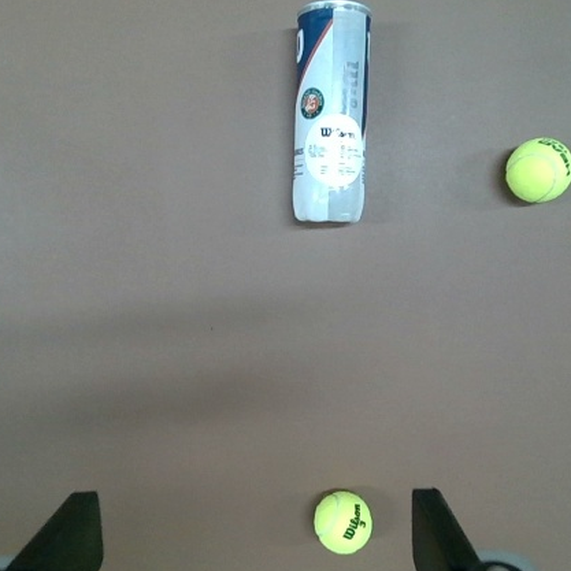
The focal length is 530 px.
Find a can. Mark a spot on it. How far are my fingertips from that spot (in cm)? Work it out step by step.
Where the fingertips would meet: at (257, 497), depth ≈ 16.4 cm
Can: at (333, 49), depth ≈ 52.3 cm
Forward = object depth − fingertip depth = 52.3 − 16.4 = 35.9 cm
Right of the fingertips ≈ 5.1 cm
Down from the fingertips ≈ -31.2 cm
Total distance = √(forward² + right² + down²) = √(35.9² + 5.1² + (-31.2)²) = 47.8 cm
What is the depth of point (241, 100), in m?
0.585
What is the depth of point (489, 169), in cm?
59.3
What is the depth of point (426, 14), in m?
0.568
